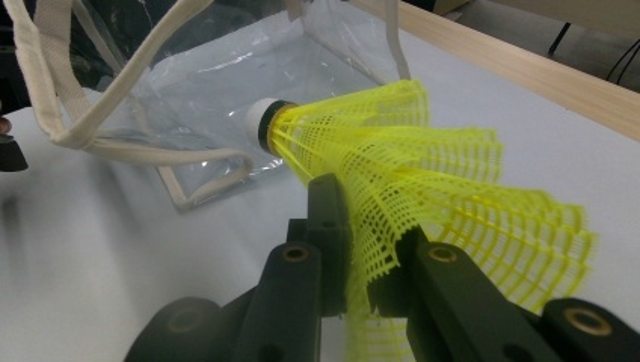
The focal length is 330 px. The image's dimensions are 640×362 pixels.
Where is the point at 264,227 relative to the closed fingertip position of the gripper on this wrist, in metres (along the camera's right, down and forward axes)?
(-0.051, 0.030, 0.144)

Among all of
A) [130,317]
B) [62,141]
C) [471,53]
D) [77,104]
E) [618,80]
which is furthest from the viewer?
[618,80]

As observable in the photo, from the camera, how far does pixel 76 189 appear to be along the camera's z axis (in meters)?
0.302

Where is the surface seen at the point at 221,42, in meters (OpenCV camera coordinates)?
(-0.138, -0.193, 0.460)

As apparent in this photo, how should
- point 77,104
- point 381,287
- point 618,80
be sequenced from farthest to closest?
point 618,80 > point 77,104 > point 381,287

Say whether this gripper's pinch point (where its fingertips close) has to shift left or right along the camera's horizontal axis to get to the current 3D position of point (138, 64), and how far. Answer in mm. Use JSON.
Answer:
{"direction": "left", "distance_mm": 91}

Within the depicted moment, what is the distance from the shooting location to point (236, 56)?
431 millimetres

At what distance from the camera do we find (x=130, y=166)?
0.314m

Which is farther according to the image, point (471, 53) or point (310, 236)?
point (471, 53)

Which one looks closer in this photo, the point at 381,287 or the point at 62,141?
the point at 381,287

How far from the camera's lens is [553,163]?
267 millimetres

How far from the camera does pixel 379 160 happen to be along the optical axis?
0.310 ft

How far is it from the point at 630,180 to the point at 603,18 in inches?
51.76

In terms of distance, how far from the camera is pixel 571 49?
1512 millimetres

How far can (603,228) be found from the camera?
0.227 metres

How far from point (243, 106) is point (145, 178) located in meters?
0.125

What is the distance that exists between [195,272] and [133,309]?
0.046 metres

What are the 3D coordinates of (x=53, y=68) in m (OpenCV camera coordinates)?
(-0.171, -0.072, 0.209)

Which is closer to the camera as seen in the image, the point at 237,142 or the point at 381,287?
the point at 381,287

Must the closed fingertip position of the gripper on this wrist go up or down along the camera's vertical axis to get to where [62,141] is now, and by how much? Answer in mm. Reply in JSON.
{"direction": "up", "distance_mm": 25}

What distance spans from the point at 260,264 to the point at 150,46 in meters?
0.154

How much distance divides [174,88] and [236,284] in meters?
0.276

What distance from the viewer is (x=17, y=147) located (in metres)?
0.186

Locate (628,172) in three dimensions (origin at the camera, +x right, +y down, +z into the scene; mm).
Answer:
(241, -6, 254)

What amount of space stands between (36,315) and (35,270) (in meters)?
0.041

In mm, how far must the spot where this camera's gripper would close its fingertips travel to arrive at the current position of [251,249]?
151

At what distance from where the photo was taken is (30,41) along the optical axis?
0.173m
